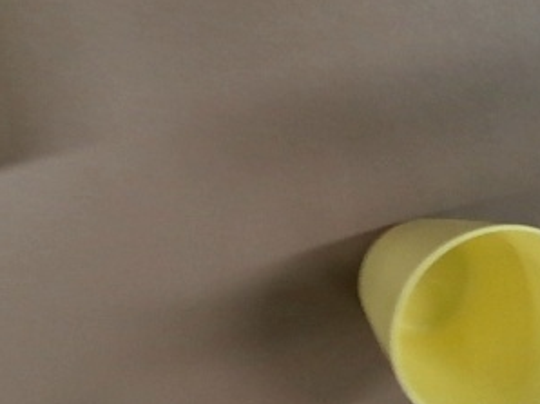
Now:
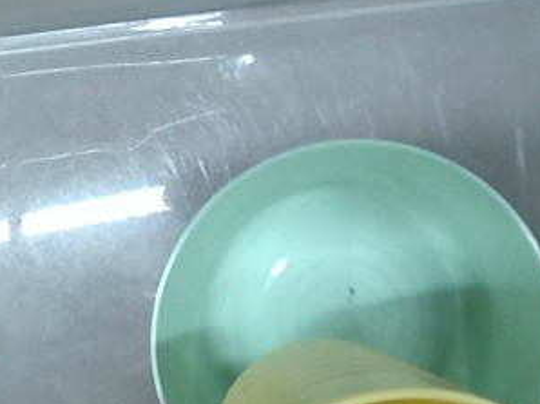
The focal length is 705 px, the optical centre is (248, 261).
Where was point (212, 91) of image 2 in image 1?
out of view
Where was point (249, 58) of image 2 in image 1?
out of view
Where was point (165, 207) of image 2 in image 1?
out of view
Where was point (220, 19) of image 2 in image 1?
out of view
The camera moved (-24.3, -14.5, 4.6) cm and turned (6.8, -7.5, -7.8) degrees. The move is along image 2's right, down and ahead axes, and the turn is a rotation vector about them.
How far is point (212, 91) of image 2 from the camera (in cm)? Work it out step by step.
In image 1: out of view, so can't triangulate
Depth ≈ 24.9 cm
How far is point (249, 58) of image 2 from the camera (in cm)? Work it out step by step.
In image 1: out of view, so can't triangulate
Depth ≈ 24.7 cm
